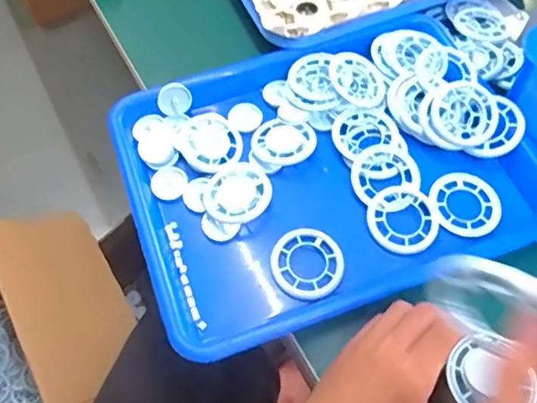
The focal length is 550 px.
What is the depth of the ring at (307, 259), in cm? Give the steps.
Edges: (270, 264), (344, 264)
Actual size ≈ 6.0 cm
Size in pixels = 344 - 270 = 74 px
Depth = focal length · actual size / size in pixels = 550 · 6.0 / 74 = 44.6 cm
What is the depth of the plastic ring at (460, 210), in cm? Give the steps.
Edges: (428, 198), (500, 198)
Actual size ≈ 6.0 cm
Size in pixels = 500 - 428 = 72 px
Depth = focal length · actual size / size in pixels = 550 · 6.0 / 72 = 45.8 cm
